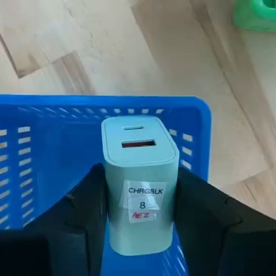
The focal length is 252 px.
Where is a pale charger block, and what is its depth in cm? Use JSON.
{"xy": [139, 165], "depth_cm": 8.2}
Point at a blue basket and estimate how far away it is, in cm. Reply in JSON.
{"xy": [29, 165], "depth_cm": 16.0}
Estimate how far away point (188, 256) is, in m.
0.086
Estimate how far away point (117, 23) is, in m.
0.162
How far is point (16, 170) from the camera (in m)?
0.144
